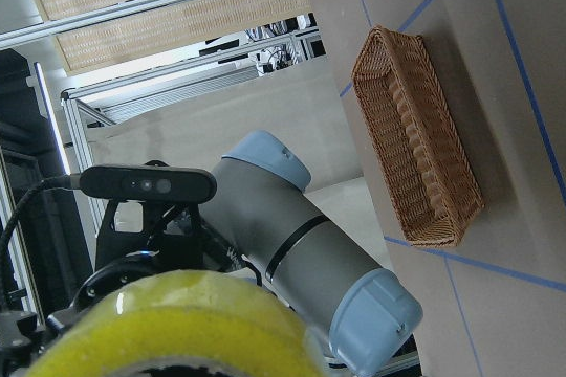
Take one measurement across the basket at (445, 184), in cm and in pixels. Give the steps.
Physical size ≈ 33.2 cm
Edges: (371, 29), (454, 245)
Size in the image = √((454 - 371)² + (245 - 29)²) = 231 px
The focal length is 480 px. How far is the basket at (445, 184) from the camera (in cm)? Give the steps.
Depth = focal length × physical size / size in the image = 480 × 33.2 / 231 = 69.0 cm
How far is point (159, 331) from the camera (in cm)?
18.3
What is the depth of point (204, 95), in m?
1.842
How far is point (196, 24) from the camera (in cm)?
178.7
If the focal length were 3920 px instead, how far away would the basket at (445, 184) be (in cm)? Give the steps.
Depth = focal length × physical size / size in the image = 3920 × 33.2 / 231 = 563.4 cm
